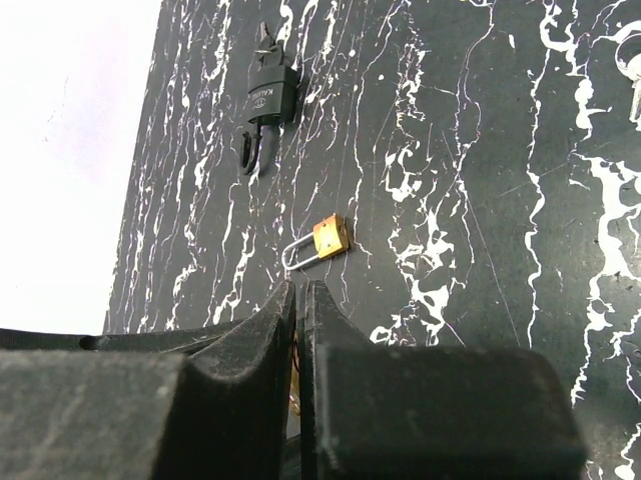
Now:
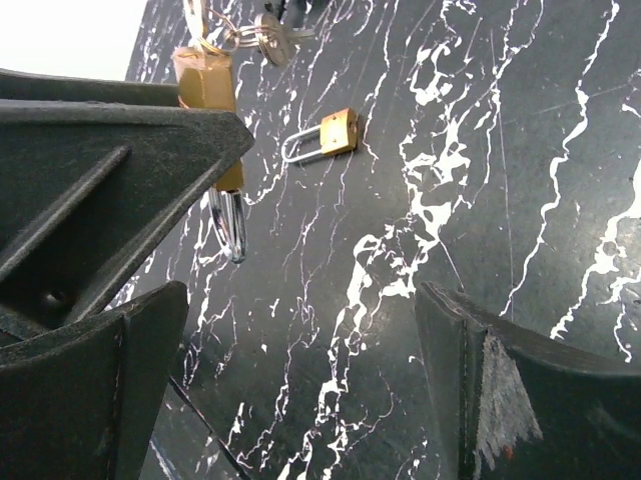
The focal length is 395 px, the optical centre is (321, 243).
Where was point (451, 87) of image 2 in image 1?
[421, 183]
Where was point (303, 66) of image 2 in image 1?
[287, 181]
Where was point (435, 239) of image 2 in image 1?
[440, 321]
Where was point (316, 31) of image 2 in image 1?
[292, 150]
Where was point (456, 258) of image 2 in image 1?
[464, 337]
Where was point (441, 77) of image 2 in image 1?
[410, 176]
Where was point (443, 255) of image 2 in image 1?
[451, 336]
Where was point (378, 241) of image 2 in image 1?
[388, 331]
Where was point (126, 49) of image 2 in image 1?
[122, 186]
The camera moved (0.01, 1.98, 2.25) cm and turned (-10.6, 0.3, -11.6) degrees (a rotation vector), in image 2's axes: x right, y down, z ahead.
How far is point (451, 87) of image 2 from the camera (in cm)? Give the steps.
In image 1: (421, 183)
Lens distortion: small
Corrected for the turn = (421, 183) rotated by (10.6, -0.3, 11.6) degrees = (441, 128)
Parallax in y = 128 − 87 = 41 px
Pixels from centre = 128 − 243 = -115 px
Depth = (focal length × move down − pixels from centre × move ahead) ÷ parallax = (395 × 1.98 − (-115) × 2.25) ÷ 41 = (782.1 − (-258.75)) ÷ 41 = 1040.85 ÷ 41 = 25.4 cm
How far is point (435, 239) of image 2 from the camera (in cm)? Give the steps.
In image 1: (440, 321)
Lens distortion: small
Corrected for the turn = (440, 321) rotated by (10.6, -0.3, 11.6) degrees = (425, 269)
Parallax in y = 269 − 239 = 30 px
Pixels from centre = 269 − 243 = 26 px
Depth = (focal length × move down − pixels from centre × move ahead) ÷ parallax = (395 × 1.98 − 26 × 2.25) ÷ 30 = (782.1 − 58.5) ÷ 30 = 723.6 ÷ 30 = 24.1 cm
